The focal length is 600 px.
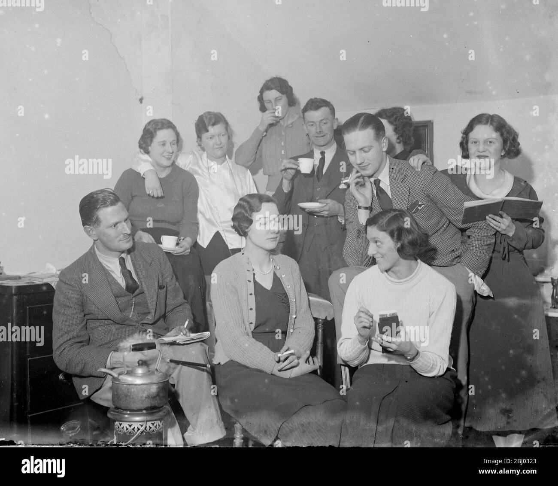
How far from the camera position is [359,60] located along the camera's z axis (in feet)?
11.7

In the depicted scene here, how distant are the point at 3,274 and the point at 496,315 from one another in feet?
9.59

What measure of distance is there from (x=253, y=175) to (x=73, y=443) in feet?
6.10

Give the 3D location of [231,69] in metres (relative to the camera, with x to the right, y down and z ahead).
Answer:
(-0.28, -1.02, 3.53)

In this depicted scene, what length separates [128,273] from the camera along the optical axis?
3316 millimetres

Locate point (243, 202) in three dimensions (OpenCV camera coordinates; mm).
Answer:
(-206, -233, 3459)

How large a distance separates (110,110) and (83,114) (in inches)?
6.4

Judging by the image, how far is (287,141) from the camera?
356 cm

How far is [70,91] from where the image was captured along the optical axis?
3.55m

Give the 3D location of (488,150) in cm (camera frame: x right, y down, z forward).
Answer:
(122, -54, 351)

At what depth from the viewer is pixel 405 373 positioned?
10.2 ft

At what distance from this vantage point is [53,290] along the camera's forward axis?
340 cm

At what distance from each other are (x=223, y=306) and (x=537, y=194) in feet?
6.49

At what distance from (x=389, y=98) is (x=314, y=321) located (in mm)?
1367

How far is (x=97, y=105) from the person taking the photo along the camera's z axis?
356 cm

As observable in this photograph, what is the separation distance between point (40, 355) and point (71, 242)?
665 mm

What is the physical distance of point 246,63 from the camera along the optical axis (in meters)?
3.55

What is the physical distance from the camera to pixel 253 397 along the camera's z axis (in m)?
3.10
